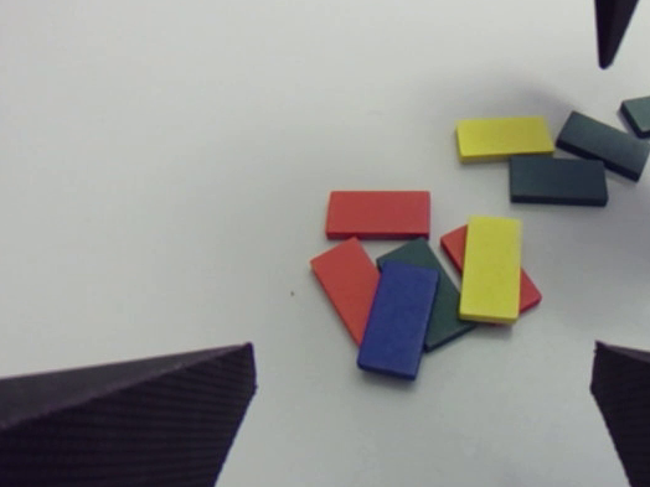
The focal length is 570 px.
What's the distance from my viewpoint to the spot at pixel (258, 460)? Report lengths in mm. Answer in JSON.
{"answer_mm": 191}
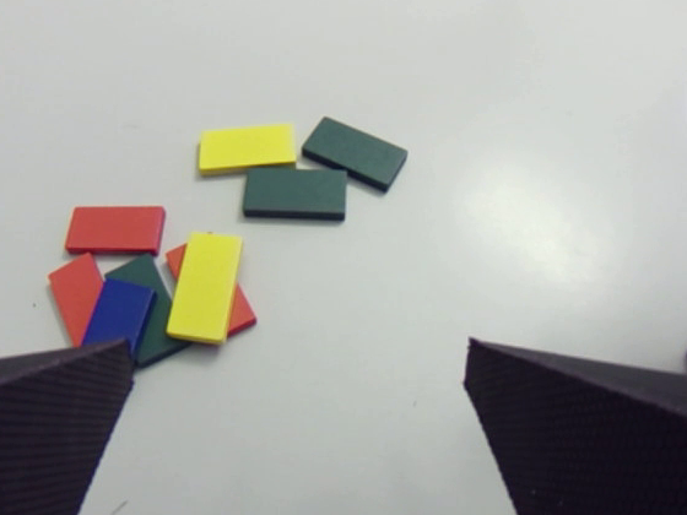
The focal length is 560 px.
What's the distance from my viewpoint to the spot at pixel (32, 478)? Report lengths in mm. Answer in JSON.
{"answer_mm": 70}
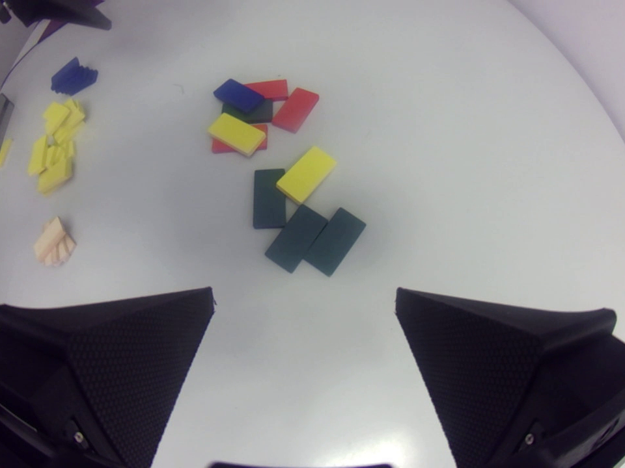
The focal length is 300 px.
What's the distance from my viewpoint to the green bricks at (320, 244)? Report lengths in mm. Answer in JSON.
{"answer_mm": 188}
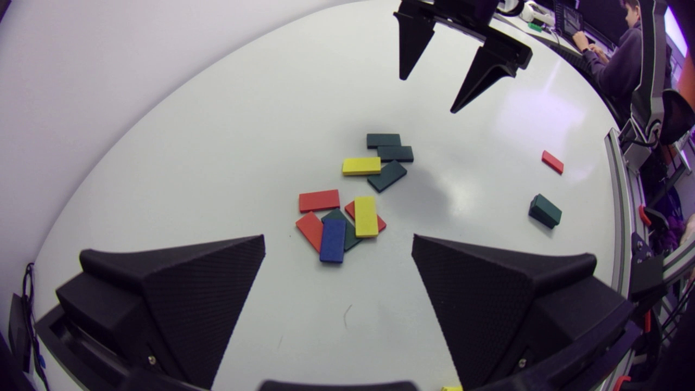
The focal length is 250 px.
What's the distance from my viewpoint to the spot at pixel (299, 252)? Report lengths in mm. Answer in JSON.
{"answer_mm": 228}
